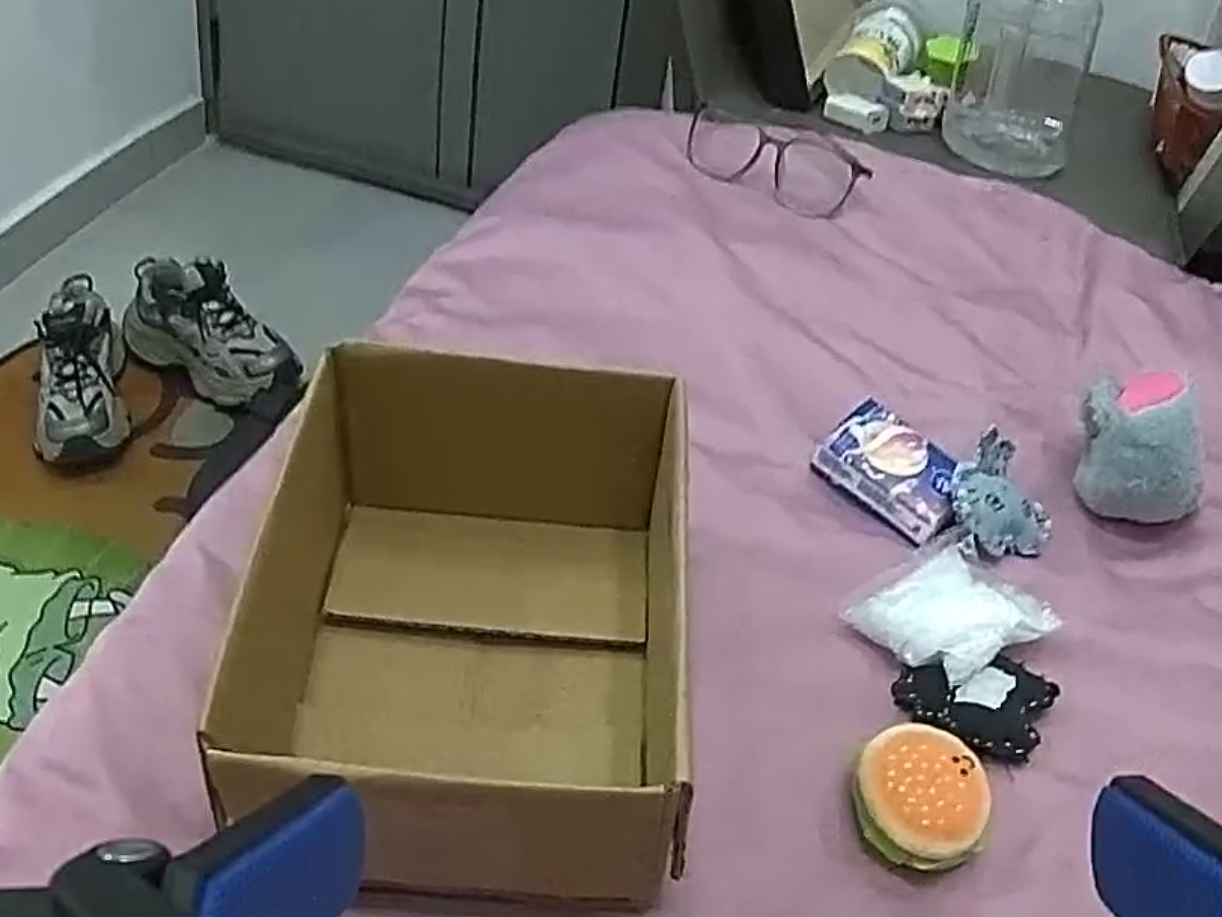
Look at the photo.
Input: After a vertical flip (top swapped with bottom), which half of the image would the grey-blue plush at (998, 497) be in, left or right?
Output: Right
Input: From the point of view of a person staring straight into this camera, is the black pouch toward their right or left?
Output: Left
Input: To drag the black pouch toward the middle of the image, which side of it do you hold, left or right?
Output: Left
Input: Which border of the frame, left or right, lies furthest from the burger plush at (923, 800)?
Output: Left
